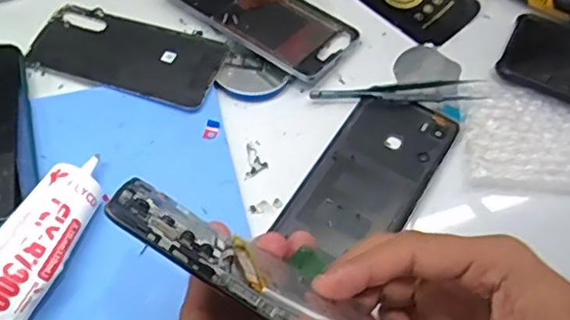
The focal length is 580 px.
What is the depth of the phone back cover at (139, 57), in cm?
46.7
